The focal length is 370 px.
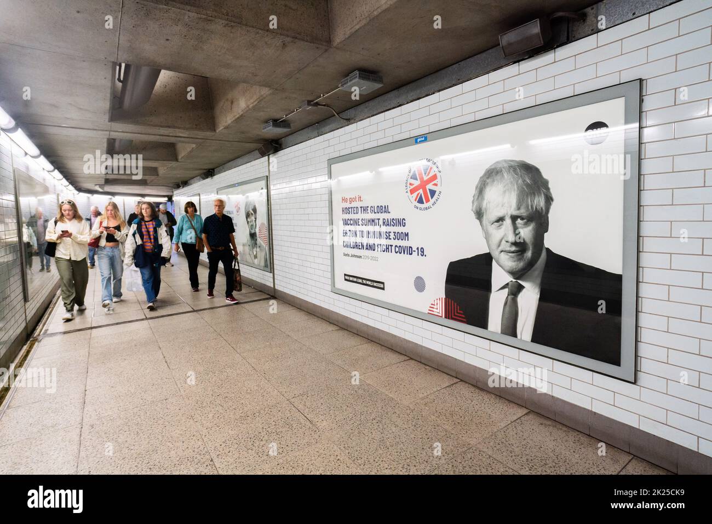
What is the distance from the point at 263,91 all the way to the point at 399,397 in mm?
3544

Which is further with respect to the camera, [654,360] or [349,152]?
[349,152]

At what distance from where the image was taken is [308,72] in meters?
3.54

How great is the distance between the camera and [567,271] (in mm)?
2553

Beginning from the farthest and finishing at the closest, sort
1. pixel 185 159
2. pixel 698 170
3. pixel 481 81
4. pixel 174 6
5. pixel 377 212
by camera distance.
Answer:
pixel 185 159 > pixel 377 212 > pixel 481 81 > pixel 174 6 > pixel 698 170

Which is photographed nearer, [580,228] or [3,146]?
[580,228]

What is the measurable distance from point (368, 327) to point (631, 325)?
280 centimetres

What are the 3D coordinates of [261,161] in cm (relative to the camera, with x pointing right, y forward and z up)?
(-181, 712, 192)

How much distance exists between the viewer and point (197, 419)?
9.11 feet

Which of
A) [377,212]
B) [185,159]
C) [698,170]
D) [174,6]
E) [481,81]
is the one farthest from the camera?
[185,159]

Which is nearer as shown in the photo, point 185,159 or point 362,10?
point 362,10

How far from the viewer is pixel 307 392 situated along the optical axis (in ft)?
10.4

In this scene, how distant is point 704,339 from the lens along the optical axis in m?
1.99

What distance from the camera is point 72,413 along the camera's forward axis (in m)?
2.90

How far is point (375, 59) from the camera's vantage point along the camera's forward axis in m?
3.26

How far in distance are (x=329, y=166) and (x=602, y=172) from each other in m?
3.42

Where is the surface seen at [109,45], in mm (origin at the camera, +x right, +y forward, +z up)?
(-1886, 2850, 1657)

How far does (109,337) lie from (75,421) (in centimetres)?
219

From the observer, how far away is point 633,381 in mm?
2258

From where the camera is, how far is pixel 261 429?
8.64 ft

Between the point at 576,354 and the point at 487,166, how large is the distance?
155 cm

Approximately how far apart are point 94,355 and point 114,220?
2616 millimetres

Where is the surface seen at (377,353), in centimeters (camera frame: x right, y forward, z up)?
(24, 411, -101)
